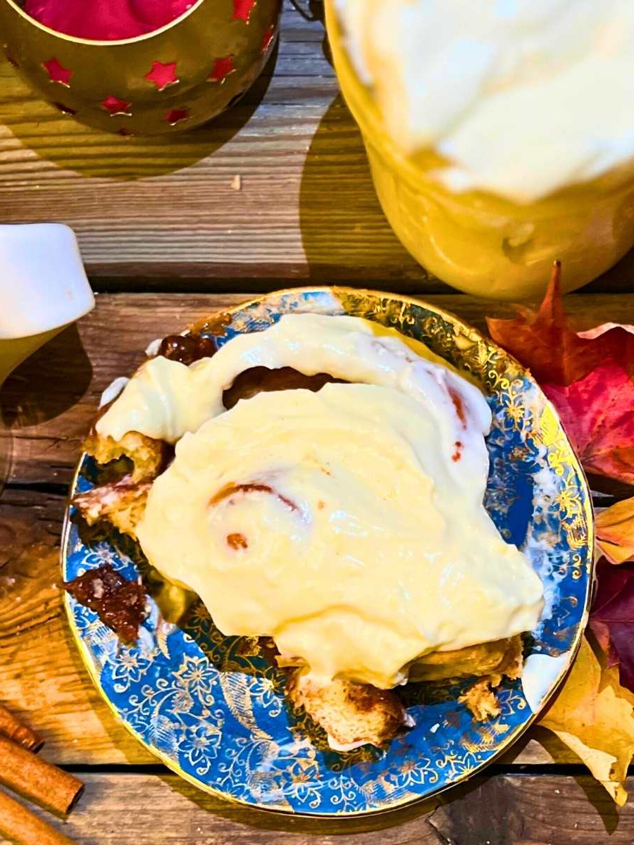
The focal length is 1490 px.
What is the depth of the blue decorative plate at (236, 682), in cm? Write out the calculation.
Opposite edges: (62, 539), (595, 539)
Real size ~ 13.4 cm
Apparent size = 595 - 62 = 533 px
Depth = focal length * real size / apparent size = 1490 * 13.4 / 533 = 37.5 cm
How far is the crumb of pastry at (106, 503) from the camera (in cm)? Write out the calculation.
Opposite edges: (72, 499), (140, 520)
Real size ~ 1.8 cm
Apparent size = sqrt((140 - 72)**2 + (520 - 499)**2) = 71 px
Depth = focal length * real size / apparent size = 1490 * 1.8 / 71 = 37.8 cm
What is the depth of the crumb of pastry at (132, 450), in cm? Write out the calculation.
Opposite edges: (85, 440), (163, 465)
Real size ~ 2.1 cm
Apparent size = sqrt((163 - 85)**2 + (465 - 440)**2) = 82 px
Depth = focal length * real size / apparent size = 1490 * 2.1 / 82 = 38.2 cm
